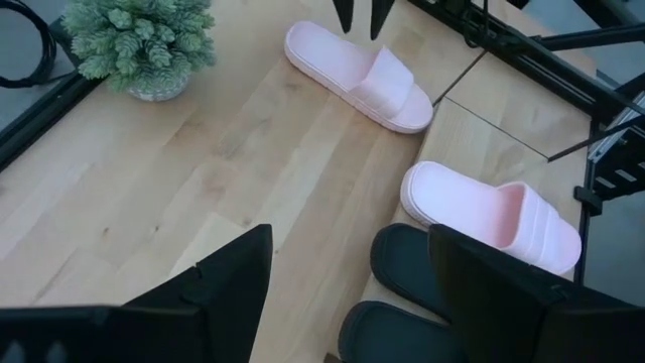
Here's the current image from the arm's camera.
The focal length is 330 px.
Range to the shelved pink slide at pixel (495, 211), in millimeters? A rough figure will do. 409 millimeters
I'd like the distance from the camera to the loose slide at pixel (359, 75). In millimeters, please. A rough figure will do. 491 millimeters
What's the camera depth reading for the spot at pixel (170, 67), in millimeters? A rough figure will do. 342 millimeters
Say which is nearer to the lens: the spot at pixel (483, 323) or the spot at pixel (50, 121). the spot at pixel (483, 323)
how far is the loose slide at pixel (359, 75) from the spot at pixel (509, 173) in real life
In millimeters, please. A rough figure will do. 270 millimeters
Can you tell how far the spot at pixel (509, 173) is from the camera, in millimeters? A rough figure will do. 486 millimeters
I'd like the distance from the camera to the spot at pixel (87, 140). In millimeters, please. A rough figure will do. 381 millimeters
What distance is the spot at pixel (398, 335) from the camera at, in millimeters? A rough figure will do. 332 millimeters
